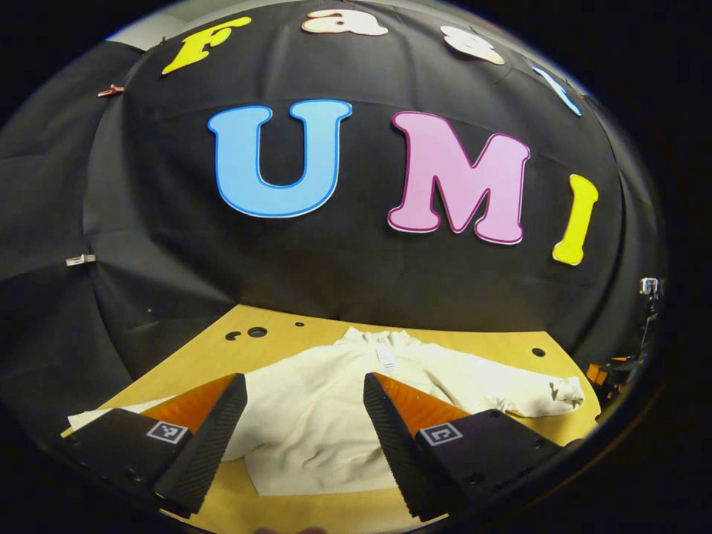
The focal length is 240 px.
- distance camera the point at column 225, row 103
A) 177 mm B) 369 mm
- B) 369 mm
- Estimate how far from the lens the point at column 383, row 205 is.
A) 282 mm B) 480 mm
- B) 480 mm
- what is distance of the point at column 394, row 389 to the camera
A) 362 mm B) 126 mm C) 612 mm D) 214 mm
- B) 126 mm
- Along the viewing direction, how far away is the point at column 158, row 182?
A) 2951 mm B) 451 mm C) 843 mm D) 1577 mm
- B) 451 mm
